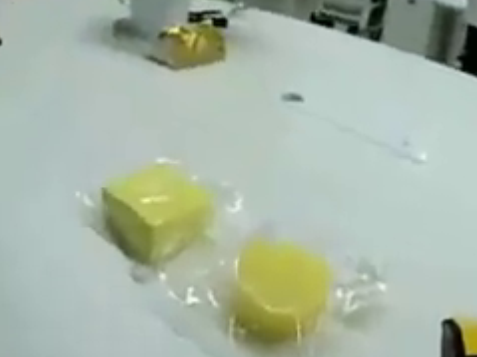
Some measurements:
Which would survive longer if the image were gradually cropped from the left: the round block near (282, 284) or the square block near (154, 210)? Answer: the round block
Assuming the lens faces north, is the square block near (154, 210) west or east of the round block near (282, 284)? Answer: west
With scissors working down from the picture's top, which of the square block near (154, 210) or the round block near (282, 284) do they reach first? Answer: the square block
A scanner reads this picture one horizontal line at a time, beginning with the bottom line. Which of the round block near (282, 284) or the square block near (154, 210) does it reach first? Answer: the round block
